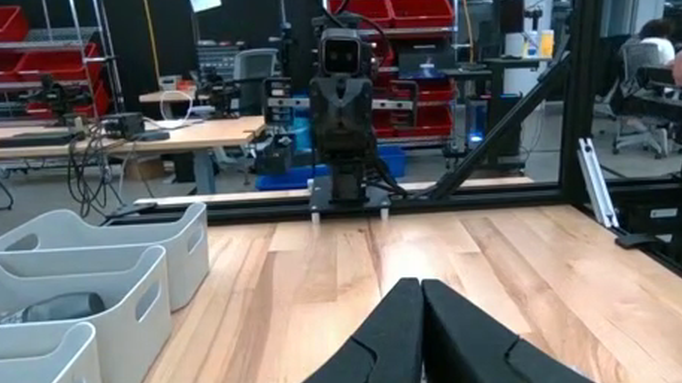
What's the depth of the spot at 597,374 in this frame?
~36 cm
How long would a straight line from the spot at 238,91 to the spot at 173,271 be?
~250 cm
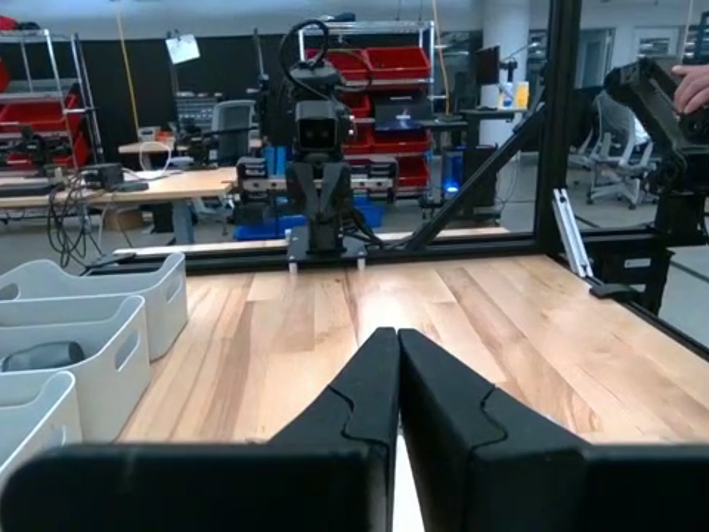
What's the depth of the spot at 427,365 in this frame?
~8 cm
How long would a straight line from the spot at 9,154 to the spot at 628,27 be?
~475 cm
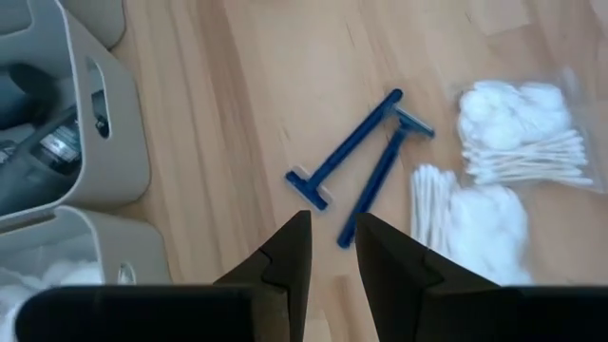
What's the depth of the spot at 372,66 in this frame?
~26 cm
How long would a straight line from the spot at 520,256 to the spot at 275,61 be?
~24 cm
